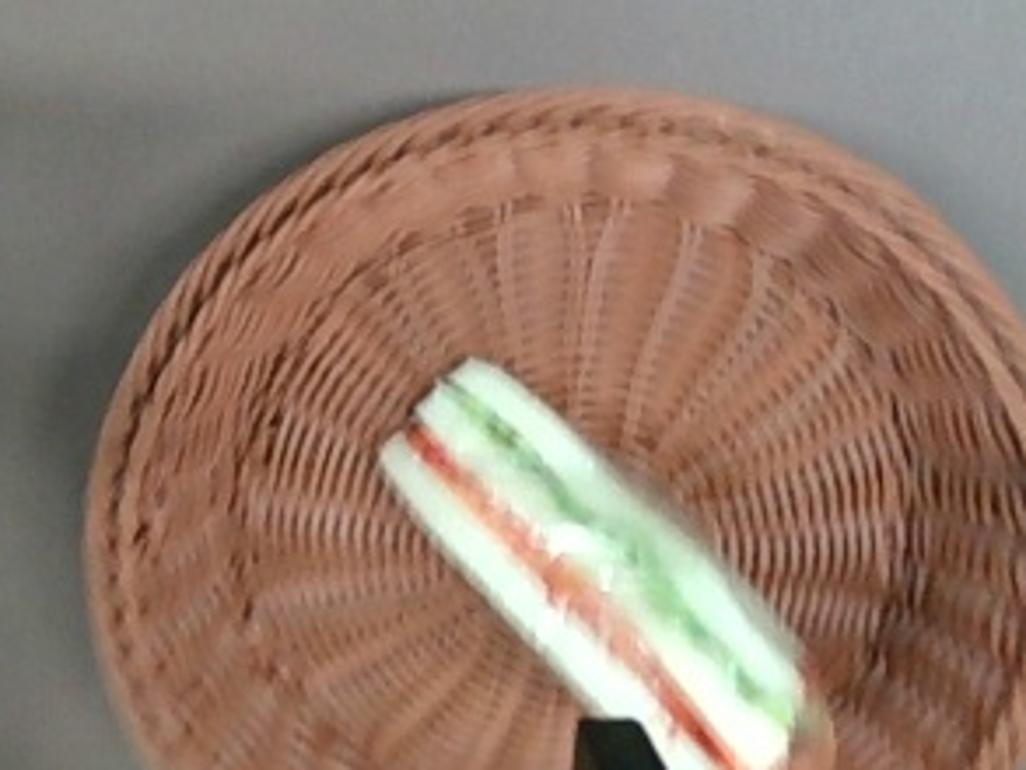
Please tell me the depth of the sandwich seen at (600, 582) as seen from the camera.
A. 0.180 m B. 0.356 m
B. 0.356 m
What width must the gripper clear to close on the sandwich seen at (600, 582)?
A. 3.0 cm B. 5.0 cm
B. 5.0 cm
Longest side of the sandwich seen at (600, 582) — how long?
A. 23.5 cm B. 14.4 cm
B. 14.4 cm
